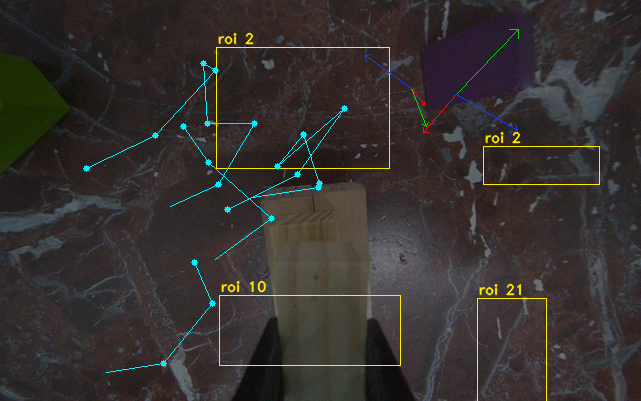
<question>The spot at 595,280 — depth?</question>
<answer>Approximately 6.0 in.</answer>
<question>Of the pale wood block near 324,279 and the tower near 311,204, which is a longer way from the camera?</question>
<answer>The tower is more distant.</answer>
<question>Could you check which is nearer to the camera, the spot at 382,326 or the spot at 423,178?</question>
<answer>It's the spot at 423,178.</answer>
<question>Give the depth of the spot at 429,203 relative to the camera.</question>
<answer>I'd say 5.7 in.</answer>
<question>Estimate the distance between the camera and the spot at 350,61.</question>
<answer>5.1 in, roughly.</answer>
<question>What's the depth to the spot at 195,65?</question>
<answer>The camera is 5.3 in from the spot at 195,65.</answer>
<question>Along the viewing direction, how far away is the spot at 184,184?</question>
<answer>It's 5.9 in away.</answer>
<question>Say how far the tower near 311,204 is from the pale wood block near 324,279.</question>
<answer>approx 1.7 in</answer>
